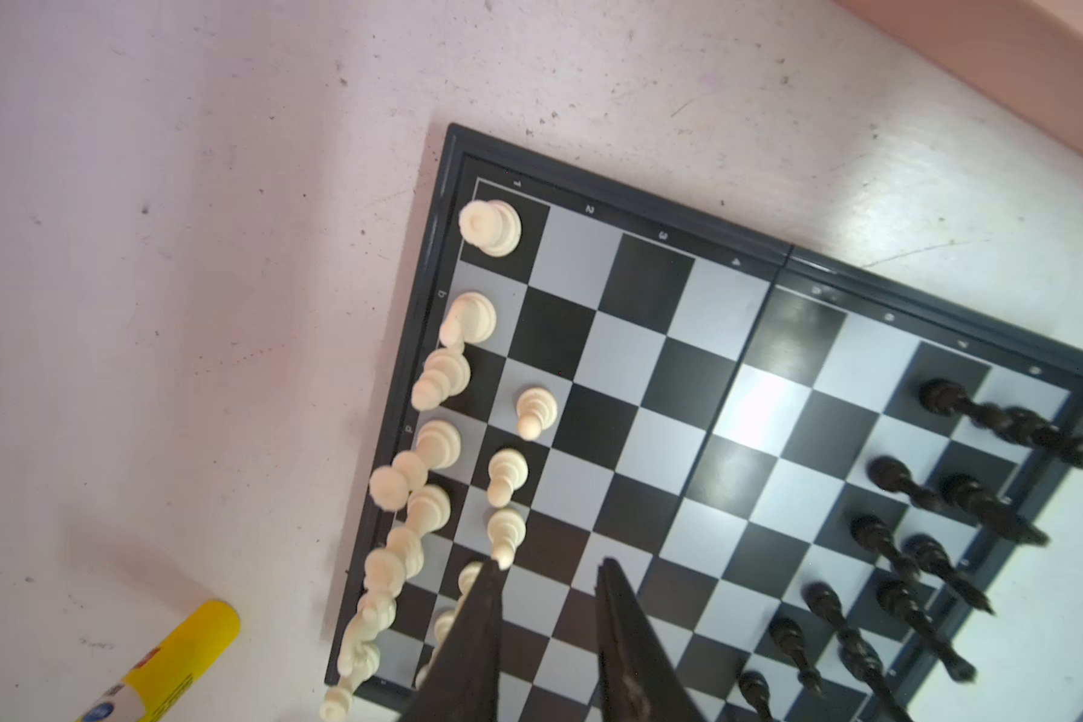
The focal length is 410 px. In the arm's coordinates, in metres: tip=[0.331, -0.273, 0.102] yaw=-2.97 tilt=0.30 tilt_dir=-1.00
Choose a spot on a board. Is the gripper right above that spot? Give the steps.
Board: at (733, 364)
Spot straight below the gripper: (561, 457)
Error right in the picture ~ 0.063 m
Error up in the picture ~ 0.038 m
Picture right, in the arm's axes = (cos(yaw), sin(yaw)) = (cos(-2.97), sin(-2.97)) = (-0.985, -0.171)
Picture up, in the arm's axes = (-sin(yaw), cos(yaw)) = (0.171, -0.985)
Move = error right * picture right + error up * picture up = 0.063 * (-0.985, -0.171) + 0.038 * (0.171, -0.985) = (-0.056, -0.048) m
Target = tip + move = (0.331, -0.273) + (-0.056, -0.048) = (0.275, -0.321) m
Length of the move = sqrt((-0.056)**2 + (-0.048)**2) = 0.074 m
Lined up (within 0.02 m)? 0.074 >= 0.02, so no
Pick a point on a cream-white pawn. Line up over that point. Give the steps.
Cream-white pawn: at (536, 401)
Spot straight below the gripper: (561, 457)
Error right in the picture ~ -0.009 m
Error up in the picture ~ 0.024 m
Picture right, in the arm's axes = (cos(yaw), sin(yaw)) = (cos(-2.97), sin(-2.97)) = (-0.985, -0.171)
Picture up, in the arm's axes = (-sin(yaw), cos(yaw)) = (0.171, -0.985)
Move = error right * picture right + error up * picture up = -0.009 * (-0.985, -0.171) + 0.024 * (0.171, -0.985) = (0.013, -0.022) m
Target = tip + move = (0.331, -0.273) + (0.013, -0.022) = (0.344, -0.295) m
Length of the move = sqrt(0.013**2 + (-0.022)**2) = 0.026 m
Lined up to begin with (within 0.02 m)? 0.026 >= 0.02, so no
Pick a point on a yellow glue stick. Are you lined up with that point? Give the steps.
Yellow glue stick: at (136, 701)
Spot straight below the gripper: (561, 457)
Error right in the picture ~ -0.182 m
Error up in the picture ~ -0.103 m
Picture right, in the arm's axes = (cos(yaw), sin(yaw)) = (cos(-2.97), sin(-2.97)) = (-0.985, -0.171)
Picture up, in the arm's axes = (-sin(yaw), cos(yaw)) = (0.171, -0.985)
Move = error right * picture right + error up * picture up = -0.182 * (-0.985, -0.171) + (-0.103) * (0.171, -0.985) = (0.162, 0.133) m
Target = tip + move = (0.331, -0.273) + (0.162, 0.133) = (0.493, -0.140) m
Length of the move = sqrt(0.162**2 + 0.133**2) = 0.210 m
Lined up (within 0.02 m)? 0.210 >= 0.02, so no
